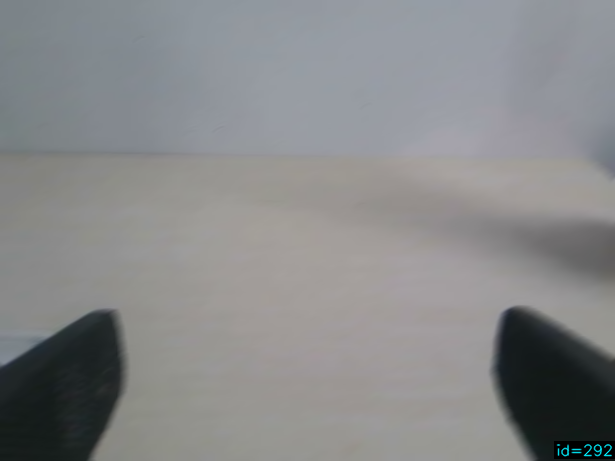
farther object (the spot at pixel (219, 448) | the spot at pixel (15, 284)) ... the spot at pixel (15, 284)
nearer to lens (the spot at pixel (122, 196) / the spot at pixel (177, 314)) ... the spot at pixel (177, 314)
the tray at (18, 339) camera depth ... 366 mm
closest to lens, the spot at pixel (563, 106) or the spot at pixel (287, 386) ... the spot at pixel (287, 386)
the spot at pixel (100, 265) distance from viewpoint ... 458 mm
